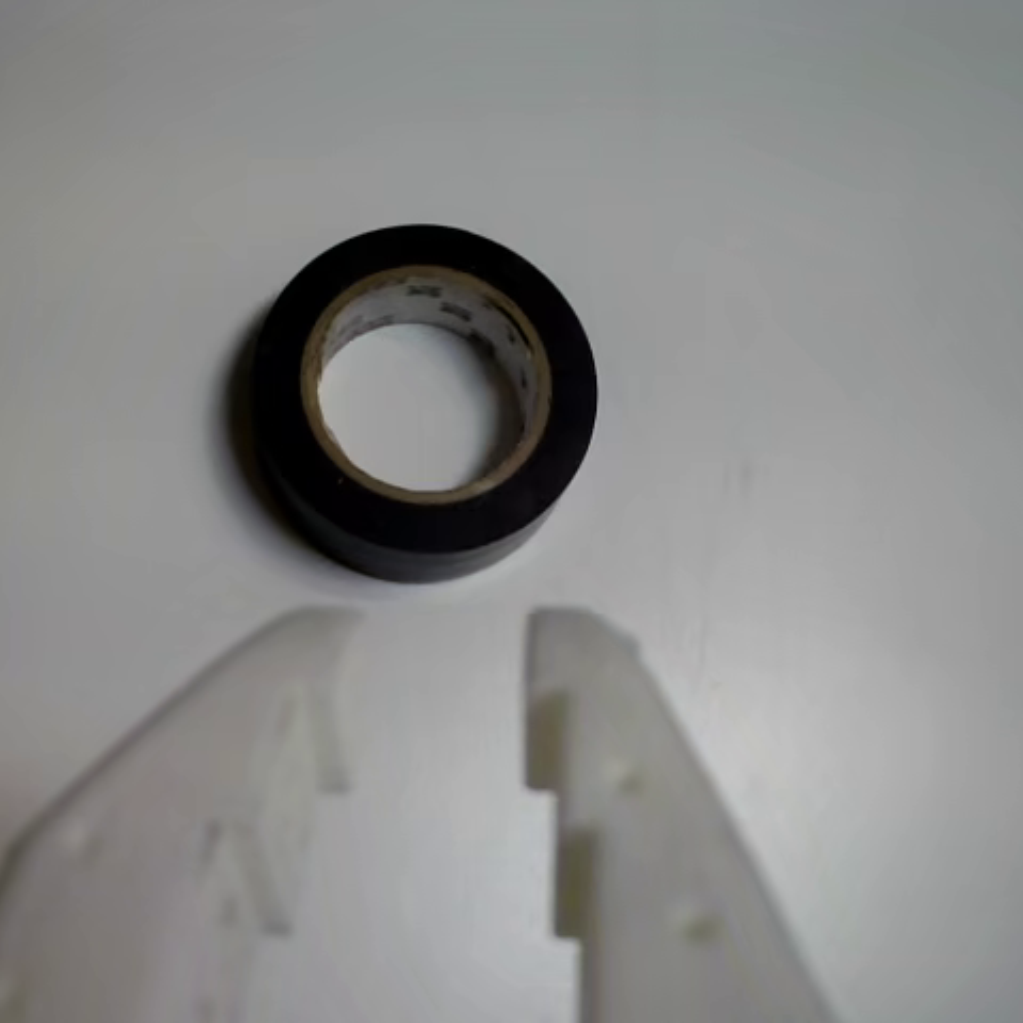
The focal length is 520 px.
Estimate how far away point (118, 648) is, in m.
0.11
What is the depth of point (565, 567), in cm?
12.1
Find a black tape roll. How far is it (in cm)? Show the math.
Position in the image: (448, 278)
Endpoints: (275, 306), (559, 495)
Apparent span = sqrt((559 - 275)^2 + (495 - 306)^2) = 341 px
Actual span: about 7.3 cm
Distance from the camera = focal length * actual span / apparent span = 520 * 7.3 / 341 = 11.1 cm
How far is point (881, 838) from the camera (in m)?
0.12
